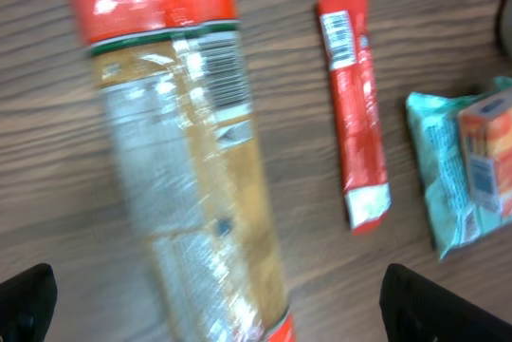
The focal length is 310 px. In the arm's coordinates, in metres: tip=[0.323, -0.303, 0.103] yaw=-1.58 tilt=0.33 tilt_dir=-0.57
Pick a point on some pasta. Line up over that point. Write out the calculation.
Pasta: pixel (184, 180)
Going straight down, the gripper lands at: (187, 210)
Error right in the picture ≈ -0.001 m
Error up in the picture ≈ 0.016 m
Picture right, in the arm's axes = (cos(yaw), sin(yaw)) = (cos(-1.58), sin(-1.58)) = (-0.009, -1.000)
Picture up, in the arm's axes = (-sin(yaw), cos(yaw)) = (1.000, -0.009)
Move = error right × picture right + error up × picture up = -0.001 × (-0.009, -1.000) + 0.016 × (1.000, -0.009) = (0.016, 0.001) m
Target = tip + move = (0.323, -0.303) + (0.016, 0.001) = (0.339, -0.302) m
Distance to move = √(0.016² + 0.001²) = 0.016 m
Already lined up (within 0.02 m)? 0.016 < 0.02, so yes
